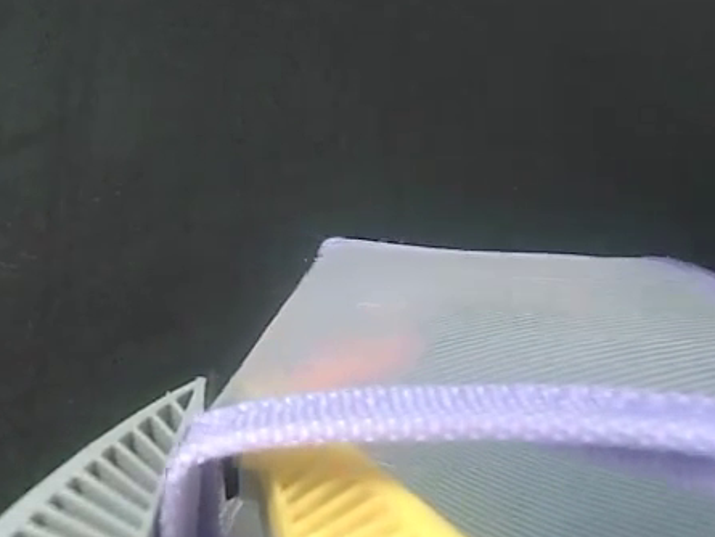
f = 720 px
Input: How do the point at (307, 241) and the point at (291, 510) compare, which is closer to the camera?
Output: point at (291, 510)
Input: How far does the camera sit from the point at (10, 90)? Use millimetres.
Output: 302
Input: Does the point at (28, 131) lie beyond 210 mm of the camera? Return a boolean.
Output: true
